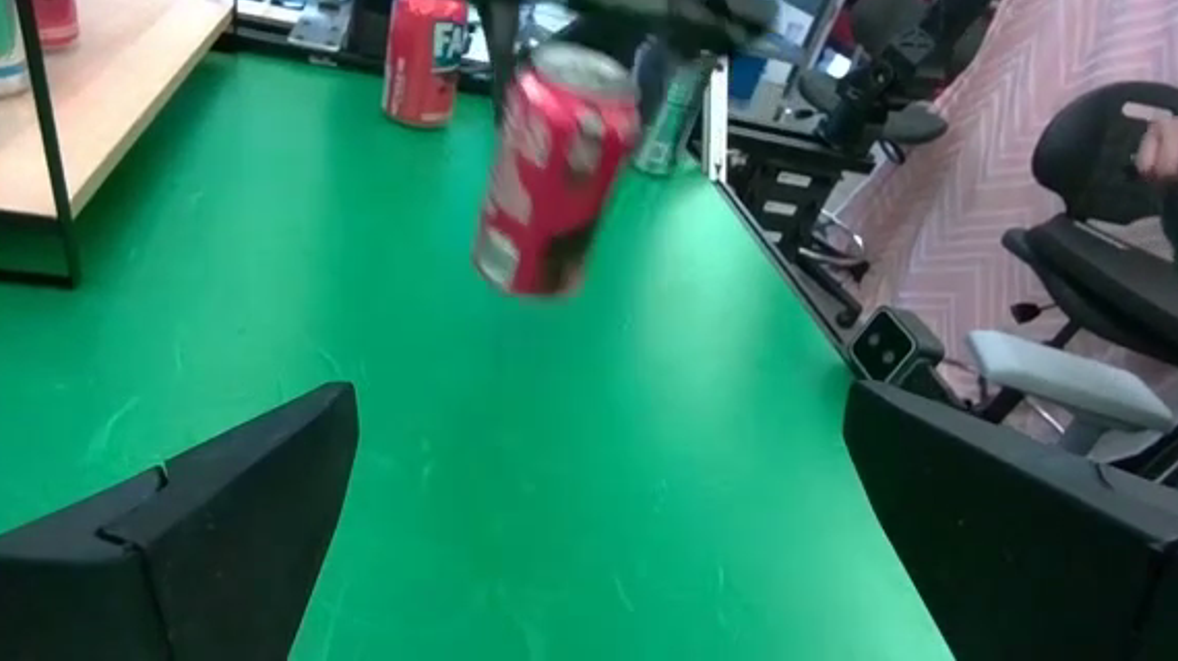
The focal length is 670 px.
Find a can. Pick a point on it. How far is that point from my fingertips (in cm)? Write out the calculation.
Where the fingertips would meet: at (604, 411), depth ≈ 11.0 cm
Can: at (552, 170), depth ≈ 32.9 cm
Forward = object depth - fingertip depth = 32.9 - 11.0 = 21.9 cm
Right of the fingertips ≈ -0.5 cm
Down from the fingertips ≈ -8.0 cm
Total distance = sqrt(forward^2 + right^2 + down^2) = sqrt(21.9^2 + (-0.5)^2 + (-8.0)^2) = 23.3 cm
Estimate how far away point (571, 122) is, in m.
0.31
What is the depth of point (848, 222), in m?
2.44
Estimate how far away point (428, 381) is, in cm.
36.7
